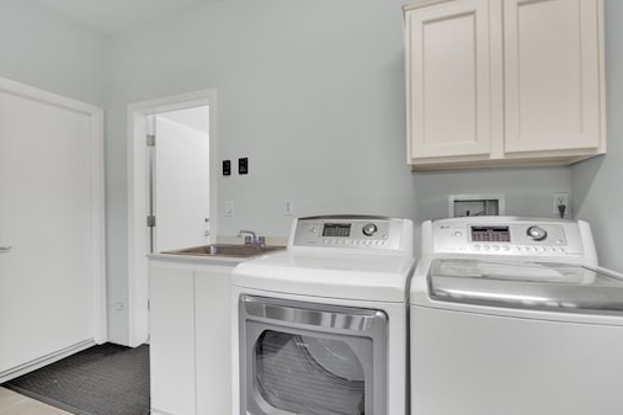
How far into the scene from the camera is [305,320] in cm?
109

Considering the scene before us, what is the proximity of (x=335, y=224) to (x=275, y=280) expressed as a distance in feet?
2.16

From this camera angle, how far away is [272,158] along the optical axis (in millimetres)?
2242

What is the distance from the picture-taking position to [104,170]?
108 inches

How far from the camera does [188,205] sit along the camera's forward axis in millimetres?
3360

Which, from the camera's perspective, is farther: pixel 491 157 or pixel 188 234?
pixel 188 234

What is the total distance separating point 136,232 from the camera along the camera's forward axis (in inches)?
106

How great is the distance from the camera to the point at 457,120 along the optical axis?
1547 millimetres

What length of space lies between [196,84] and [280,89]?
0.72 meters

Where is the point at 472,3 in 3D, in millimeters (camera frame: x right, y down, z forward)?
(697, -894, 1513)

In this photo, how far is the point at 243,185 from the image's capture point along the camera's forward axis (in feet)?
7.61

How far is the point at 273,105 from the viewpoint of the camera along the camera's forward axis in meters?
2.24

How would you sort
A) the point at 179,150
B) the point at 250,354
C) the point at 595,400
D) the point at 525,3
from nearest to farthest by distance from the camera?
the point at 595,400 < the point at 250,354 < the point at 525,3 < the point at 179,150

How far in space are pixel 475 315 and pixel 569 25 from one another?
1269mm

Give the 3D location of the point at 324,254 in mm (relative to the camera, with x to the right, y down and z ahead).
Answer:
(58, 235, 1651)

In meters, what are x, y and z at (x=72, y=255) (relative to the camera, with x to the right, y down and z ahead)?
(-1.95, 0.39, 2.56)

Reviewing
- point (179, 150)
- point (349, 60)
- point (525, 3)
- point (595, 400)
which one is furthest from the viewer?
point (179, 150)

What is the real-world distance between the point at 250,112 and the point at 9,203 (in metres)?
1.79

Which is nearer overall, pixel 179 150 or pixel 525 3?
pixel 525 3

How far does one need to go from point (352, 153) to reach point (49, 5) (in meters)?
2.49

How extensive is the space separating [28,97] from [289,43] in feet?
6.26

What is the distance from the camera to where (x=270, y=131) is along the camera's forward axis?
7.37 ft

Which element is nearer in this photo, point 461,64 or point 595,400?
point 595,400
